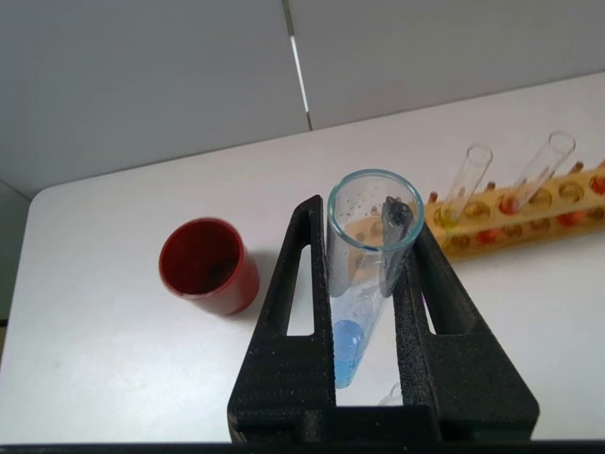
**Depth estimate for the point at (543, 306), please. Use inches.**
The depth is 16 in.

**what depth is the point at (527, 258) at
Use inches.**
17 in from the camera.

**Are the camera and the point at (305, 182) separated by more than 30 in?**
no

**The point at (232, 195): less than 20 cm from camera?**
no

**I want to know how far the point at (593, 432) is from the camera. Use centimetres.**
35 cm, roughly.

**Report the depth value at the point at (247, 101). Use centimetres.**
Close to 48 cm.

